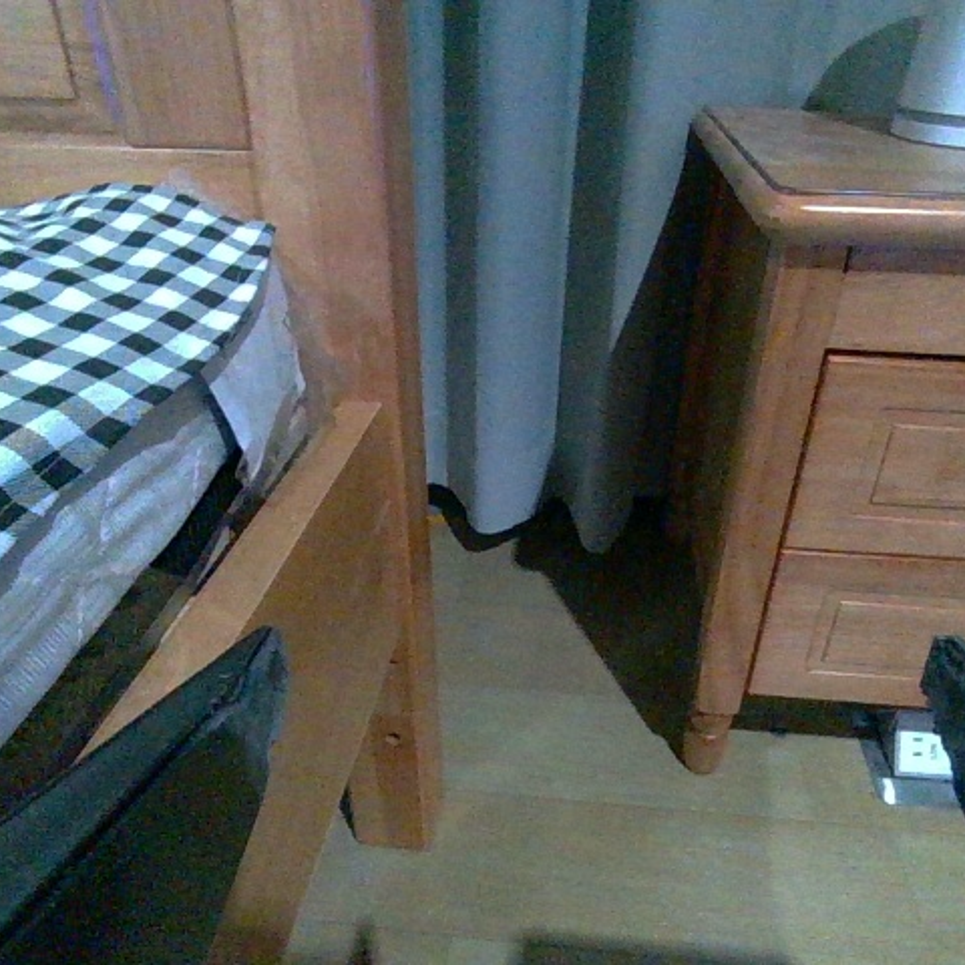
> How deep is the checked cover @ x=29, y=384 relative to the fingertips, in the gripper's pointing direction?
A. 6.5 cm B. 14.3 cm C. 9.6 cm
B
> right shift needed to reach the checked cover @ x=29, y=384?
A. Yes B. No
B
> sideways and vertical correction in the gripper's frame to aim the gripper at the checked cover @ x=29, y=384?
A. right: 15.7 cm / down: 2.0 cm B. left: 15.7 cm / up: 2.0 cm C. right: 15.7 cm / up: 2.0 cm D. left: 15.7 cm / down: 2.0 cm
D
